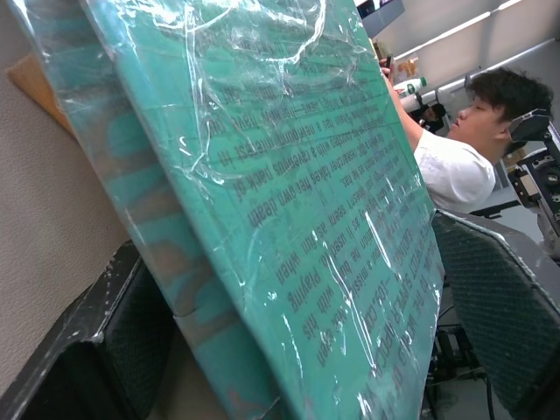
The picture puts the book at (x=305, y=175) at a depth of 3 inches.
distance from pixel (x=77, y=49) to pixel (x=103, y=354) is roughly 2 inches
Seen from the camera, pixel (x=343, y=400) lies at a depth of 3 inches.
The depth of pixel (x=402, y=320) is 4 inches.
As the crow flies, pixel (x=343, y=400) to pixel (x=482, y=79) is 44 inches.
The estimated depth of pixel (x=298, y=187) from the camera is 3 inches.
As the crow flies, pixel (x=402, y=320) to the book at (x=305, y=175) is 2 inches.
